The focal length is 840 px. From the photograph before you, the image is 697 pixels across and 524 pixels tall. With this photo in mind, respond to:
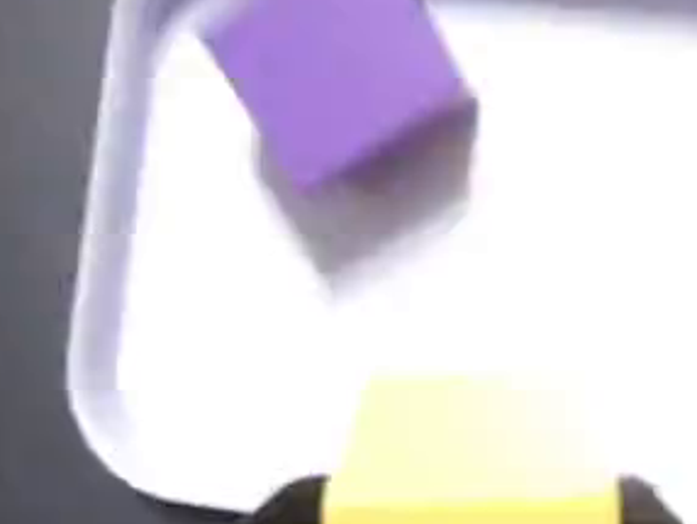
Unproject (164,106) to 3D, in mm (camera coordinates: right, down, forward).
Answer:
(-32, -27, 151)

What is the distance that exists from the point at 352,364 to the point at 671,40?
7.8 centimetres

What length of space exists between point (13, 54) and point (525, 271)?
0.095m

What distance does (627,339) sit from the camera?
0.462 ft

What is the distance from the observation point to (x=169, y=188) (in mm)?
153

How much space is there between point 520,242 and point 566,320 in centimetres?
1.5

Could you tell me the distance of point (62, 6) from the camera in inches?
5.99

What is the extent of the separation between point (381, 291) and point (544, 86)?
1.78 inches

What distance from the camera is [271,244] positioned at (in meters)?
0.150

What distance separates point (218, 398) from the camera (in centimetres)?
15.4

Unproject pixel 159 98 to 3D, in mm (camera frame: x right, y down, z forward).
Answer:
(-32, -28, 151)

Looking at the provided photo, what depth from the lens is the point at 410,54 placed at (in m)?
0.123

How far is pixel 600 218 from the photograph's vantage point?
0.461 feet

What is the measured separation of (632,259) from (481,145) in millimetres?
33

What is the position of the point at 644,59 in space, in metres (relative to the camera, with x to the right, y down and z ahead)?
(0.051, -0.035, 0.138)

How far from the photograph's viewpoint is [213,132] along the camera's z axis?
15.1cm

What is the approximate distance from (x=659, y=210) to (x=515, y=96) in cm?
3.2

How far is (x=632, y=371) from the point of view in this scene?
0.141 meters
